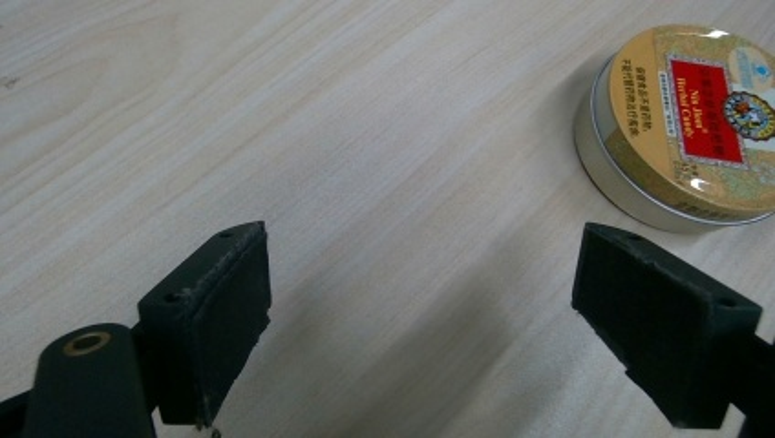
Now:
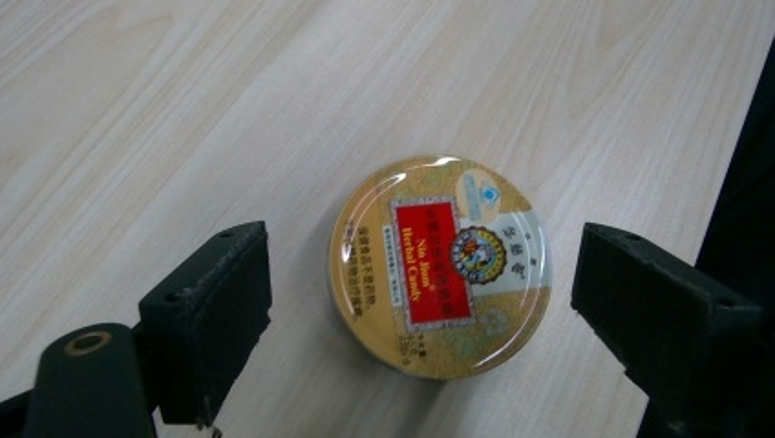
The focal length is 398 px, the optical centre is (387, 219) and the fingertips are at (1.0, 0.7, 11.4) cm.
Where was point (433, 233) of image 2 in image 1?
[706, 88]
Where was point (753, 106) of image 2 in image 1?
out of view
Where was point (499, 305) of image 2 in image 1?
[772, 161]
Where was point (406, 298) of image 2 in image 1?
[680, 132]
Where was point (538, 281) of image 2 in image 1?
out of view
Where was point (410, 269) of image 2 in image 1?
[683, 110]
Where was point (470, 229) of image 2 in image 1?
[742, 93]
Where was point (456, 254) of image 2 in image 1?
[727, 110]
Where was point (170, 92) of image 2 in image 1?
out of view
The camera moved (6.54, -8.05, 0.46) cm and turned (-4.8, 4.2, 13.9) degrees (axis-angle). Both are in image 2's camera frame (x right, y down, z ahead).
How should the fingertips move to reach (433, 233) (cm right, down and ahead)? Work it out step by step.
In image 1: (706, 88)
Lens distortion: small
With the camera's turn undone = (706, 88) rotated by (4.8, -4.2, -13.9) degrees = (629, -11)
Disparity in y = -11 - 233 = -244 px
Pixels from centre = -11 - 219 = -230 px
Depth = (focal length × move down - pixels from centre × move ahead) / disparity = (398 × (-8.05) - (-230) × 0.46) / (-244) = (-3203.9 - (-105.8)) / (-244) = -3098.1 / (-244) = 12.7 cm
Right of the camera = (x - centre x) × depth / focal length = (433 - 387) × 12.7 / 398 = 1.5 cm
Down from the camera = (y - centre y) × depth / focal length = (233 - 219) × 12.7 / 398 = 0.4 cm
From the fingertips = (right, down, depth) - fingertips = (1.5, 0.4, 12.7) - (1.0, 0.7, 11.4) = (0.5, -0.3, 1.3) cm
Would the fingertips close on that exact spot? maybe
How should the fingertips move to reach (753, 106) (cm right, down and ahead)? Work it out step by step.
In image 1: out of view, so can't triangulate
Estimated depth ≈ 18.0 cm
Right of the camera ≈ 16.7 cm
Down from the camera ≈ -5.2 cm
From the fingertips = (right, down, depth) - fingertips = (16.7, -5.2, 18.0) - (1.0, 0.7, 11.4) = (15.7, -5.9, 6.6) cm
Would the fingertips close on that exact spot? no
